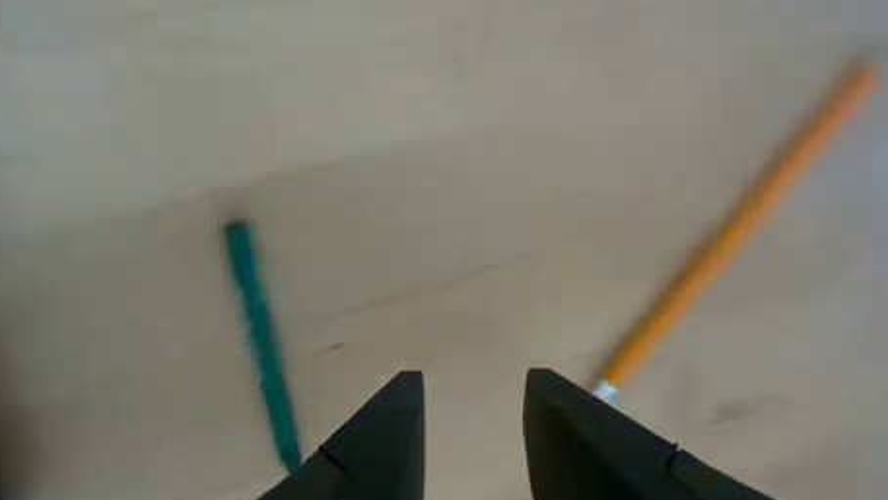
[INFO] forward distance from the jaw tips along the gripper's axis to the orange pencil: 138 mm
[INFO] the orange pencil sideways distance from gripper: Right by 107 mm
